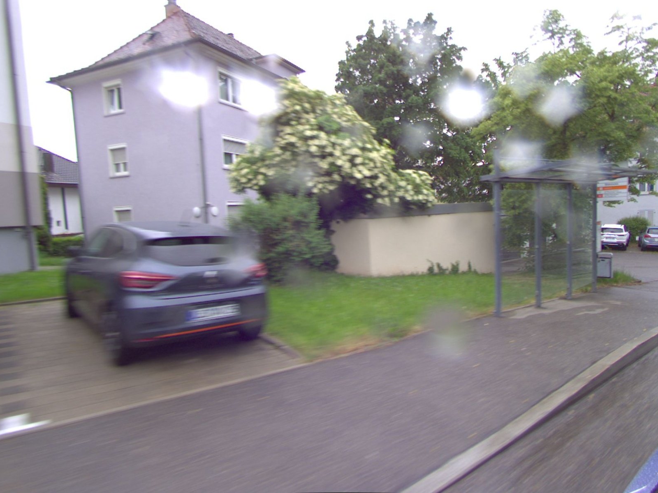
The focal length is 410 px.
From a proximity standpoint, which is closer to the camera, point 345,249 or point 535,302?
point 535,302

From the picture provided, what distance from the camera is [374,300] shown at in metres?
6.62

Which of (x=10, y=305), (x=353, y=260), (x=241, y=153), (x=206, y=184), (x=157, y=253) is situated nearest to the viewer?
(x=157, y=253)

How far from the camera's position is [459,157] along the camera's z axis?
2227cm

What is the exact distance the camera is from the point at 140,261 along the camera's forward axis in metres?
4.24

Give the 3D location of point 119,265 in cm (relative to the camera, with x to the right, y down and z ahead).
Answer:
(-219, 19, 439)

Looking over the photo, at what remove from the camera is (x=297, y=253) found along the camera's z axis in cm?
786

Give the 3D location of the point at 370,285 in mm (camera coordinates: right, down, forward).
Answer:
(834, 735, 8020)

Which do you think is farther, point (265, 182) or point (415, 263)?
point (415, 263)

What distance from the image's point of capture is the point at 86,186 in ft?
67.4

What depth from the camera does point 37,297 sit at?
286 inches

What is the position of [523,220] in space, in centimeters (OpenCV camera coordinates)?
(558, -71, 1145)

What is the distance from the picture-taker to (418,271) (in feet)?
36.8

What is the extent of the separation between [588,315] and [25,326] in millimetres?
8515

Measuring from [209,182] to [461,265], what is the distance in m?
10.6

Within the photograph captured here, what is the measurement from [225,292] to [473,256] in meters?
10.0

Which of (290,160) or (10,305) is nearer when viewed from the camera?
(10,305)

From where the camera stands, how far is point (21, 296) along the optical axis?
7166 millimetres

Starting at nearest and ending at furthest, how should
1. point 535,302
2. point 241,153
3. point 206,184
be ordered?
point 535,302
point 241,153
point 206,184

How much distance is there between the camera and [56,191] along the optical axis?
3461cm

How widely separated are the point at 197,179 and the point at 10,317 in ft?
38.9

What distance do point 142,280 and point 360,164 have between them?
6.11 meters

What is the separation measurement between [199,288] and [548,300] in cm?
698
